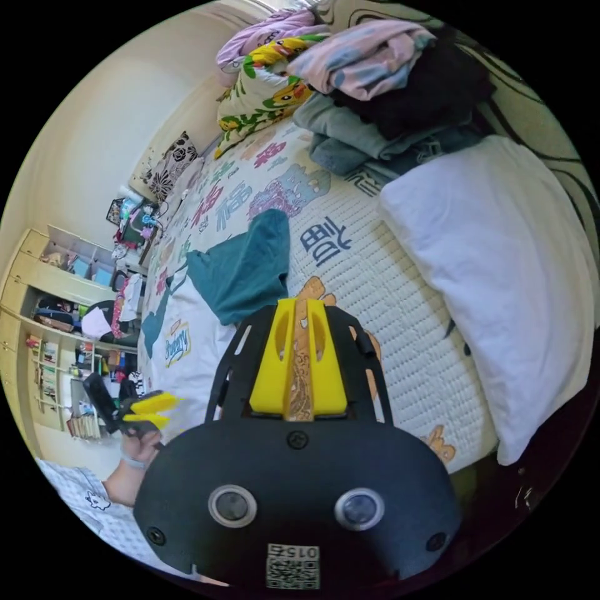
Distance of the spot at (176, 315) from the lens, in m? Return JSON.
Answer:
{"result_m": 0.452}
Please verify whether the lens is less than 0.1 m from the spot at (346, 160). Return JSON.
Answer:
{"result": false}
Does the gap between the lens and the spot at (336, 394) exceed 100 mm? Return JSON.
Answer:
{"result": false}
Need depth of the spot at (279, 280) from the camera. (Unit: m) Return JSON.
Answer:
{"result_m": 0.242}
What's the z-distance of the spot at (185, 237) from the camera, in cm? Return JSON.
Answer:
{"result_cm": 59.9}
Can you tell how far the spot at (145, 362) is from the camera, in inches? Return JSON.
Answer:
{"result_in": 24.5}
